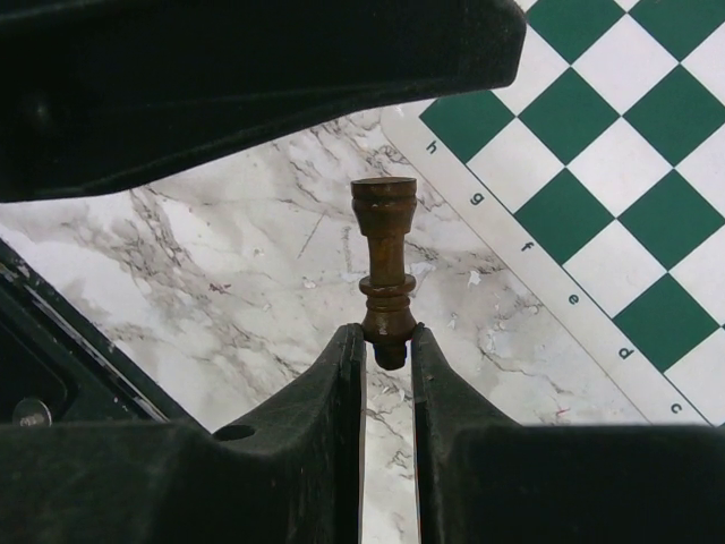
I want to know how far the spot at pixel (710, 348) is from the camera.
22.9cm.

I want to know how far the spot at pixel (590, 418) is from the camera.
24.8cm.

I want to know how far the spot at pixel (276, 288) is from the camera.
29.7cm.

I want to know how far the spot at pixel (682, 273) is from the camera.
23.3cm.

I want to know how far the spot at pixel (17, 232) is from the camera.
35.0cm.

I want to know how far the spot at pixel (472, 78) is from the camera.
8.2cm.

